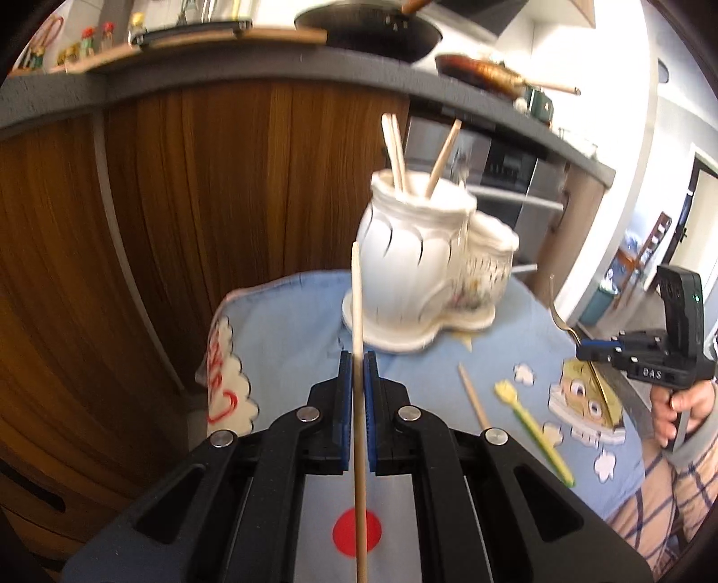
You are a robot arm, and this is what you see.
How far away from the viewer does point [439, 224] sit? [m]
0.180 metres
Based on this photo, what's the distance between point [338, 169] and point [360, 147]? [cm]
4.9 centimetres
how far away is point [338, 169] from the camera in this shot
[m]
0.394 metres
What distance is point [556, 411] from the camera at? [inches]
8.5 inches
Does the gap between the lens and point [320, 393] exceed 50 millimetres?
Yes
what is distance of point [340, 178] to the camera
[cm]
40.6 centimetres
